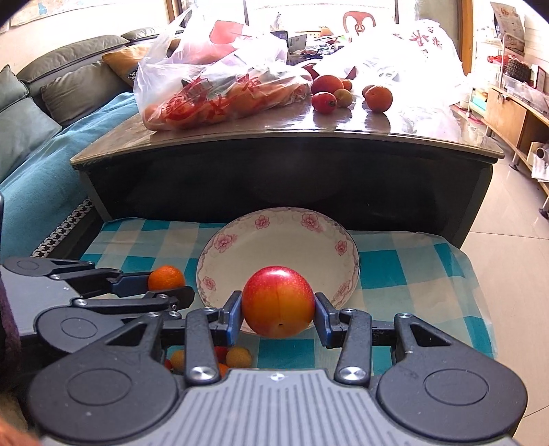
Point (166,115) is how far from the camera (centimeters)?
approx. 27.0 cm
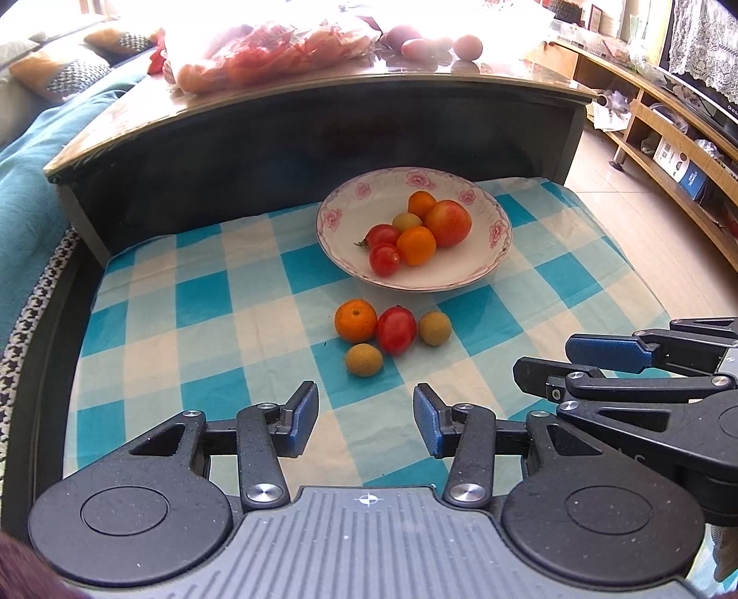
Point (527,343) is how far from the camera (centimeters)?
approx. 26.3 cm
